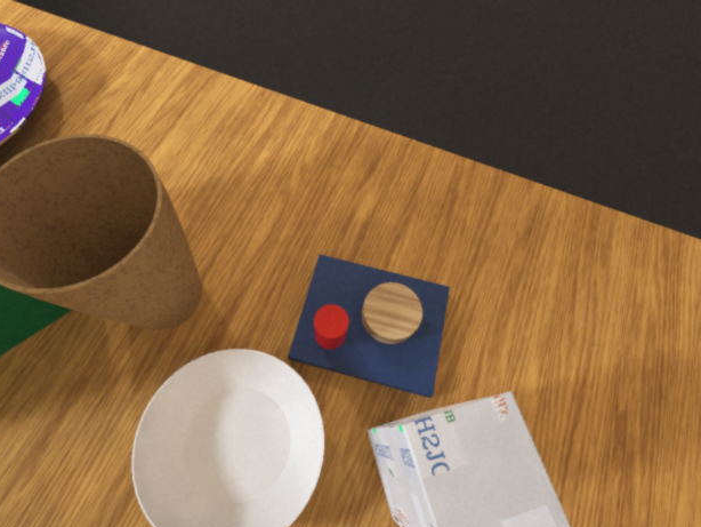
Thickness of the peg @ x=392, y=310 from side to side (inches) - 1.6 in
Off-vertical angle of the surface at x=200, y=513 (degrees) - 56°
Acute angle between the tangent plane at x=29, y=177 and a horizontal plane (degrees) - 86°
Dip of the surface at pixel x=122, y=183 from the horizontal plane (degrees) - 84°
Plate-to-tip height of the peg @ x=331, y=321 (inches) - 1.3 in
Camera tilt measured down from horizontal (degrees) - 65°
